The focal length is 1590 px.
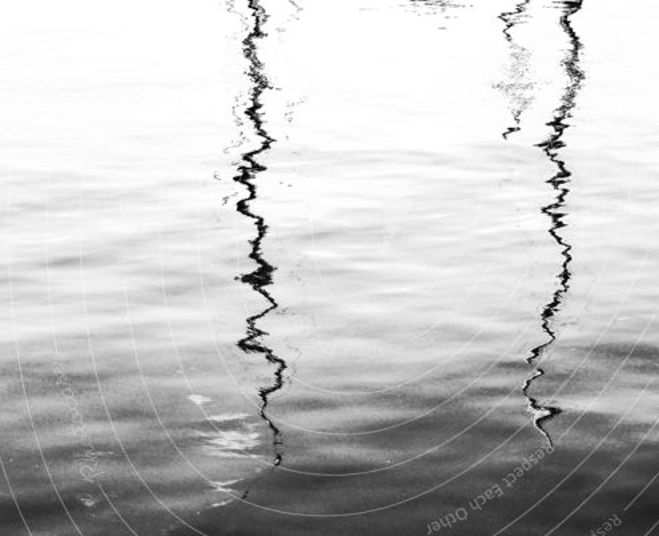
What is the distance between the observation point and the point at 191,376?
10.6 m

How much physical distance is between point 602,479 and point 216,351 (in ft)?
10.7

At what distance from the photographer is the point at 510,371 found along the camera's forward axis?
10.7 metres

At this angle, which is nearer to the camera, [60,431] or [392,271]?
[60,431]

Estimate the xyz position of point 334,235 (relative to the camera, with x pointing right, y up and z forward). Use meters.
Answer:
(0.05, 0.29, 14.05)

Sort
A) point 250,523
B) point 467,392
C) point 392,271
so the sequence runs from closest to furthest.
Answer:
point 250,523, point 467,392, point 392,271

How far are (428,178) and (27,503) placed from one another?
8058 mm

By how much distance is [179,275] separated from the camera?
42.4 feet

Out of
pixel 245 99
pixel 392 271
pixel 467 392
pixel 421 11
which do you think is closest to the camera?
pixel 467 392

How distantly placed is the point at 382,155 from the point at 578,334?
583 centimetres

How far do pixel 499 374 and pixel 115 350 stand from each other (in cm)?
268

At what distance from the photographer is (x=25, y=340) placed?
1132cm

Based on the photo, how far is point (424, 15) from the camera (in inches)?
1028

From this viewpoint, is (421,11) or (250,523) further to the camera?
(421,11)

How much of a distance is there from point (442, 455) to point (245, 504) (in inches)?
50.5

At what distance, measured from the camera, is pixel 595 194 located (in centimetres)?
1549

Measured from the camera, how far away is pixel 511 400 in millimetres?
10211

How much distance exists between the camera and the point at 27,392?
406 inches

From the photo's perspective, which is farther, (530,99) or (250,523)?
(530,99)

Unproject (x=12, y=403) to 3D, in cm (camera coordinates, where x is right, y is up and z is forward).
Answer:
(-200, -85, 1014)

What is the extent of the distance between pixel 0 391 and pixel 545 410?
350 centimetres

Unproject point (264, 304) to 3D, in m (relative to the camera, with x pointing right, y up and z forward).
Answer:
(-0.50, -0.28, 12.25)

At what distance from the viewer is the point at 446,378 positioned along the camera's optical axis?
416 inches
